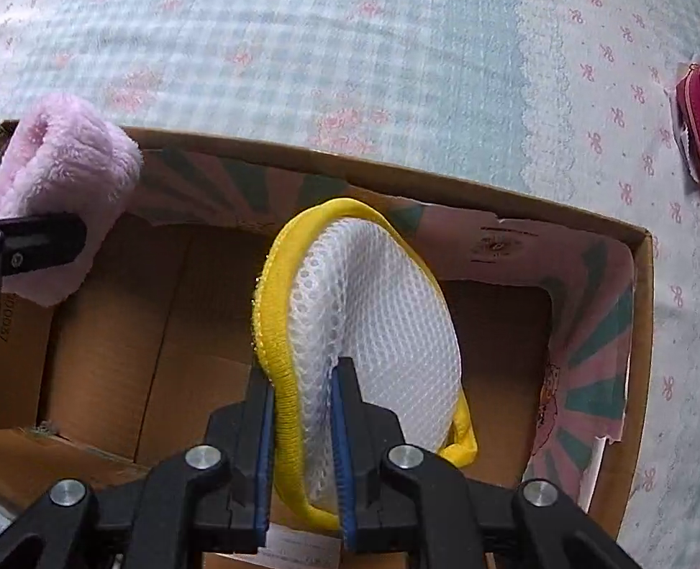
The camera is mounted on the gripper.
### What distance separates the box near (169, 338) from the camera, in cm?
24.0

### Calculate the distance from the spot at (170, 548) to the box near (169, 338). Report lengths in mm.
204

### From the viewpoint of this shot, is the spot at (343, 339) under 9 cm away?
No

